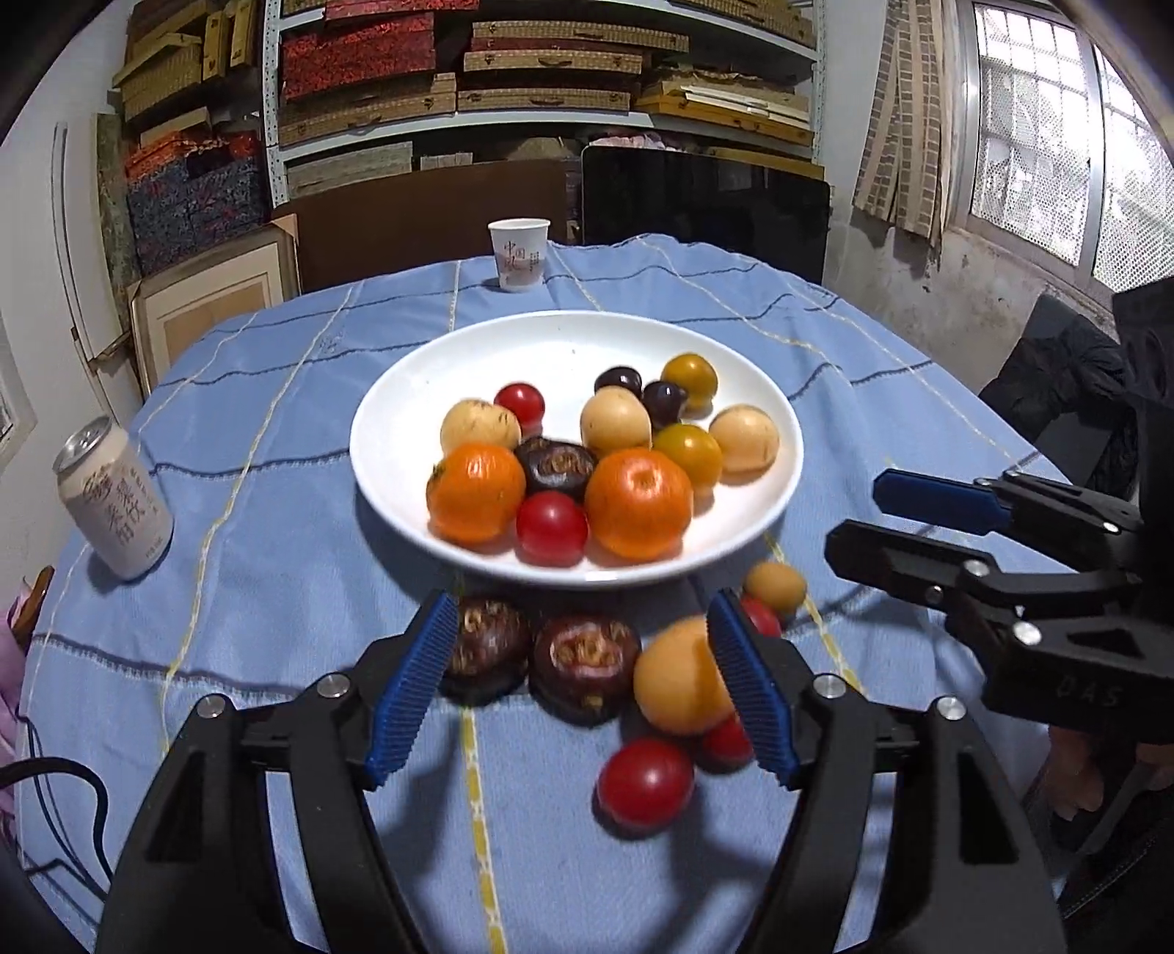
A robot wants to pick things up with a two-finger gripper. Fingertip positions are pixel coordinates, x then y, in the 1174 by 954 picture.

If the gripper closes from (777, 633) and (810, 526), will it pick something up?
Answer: No

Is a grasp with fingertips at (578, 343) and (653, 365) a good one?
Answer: No

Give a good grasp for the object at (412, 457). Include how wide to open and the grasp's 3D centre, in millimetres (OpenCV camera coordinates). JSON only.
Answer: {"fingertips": [[458, 611], [535, 481]], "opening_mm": 80, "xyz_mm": [-34, 24, 191]}

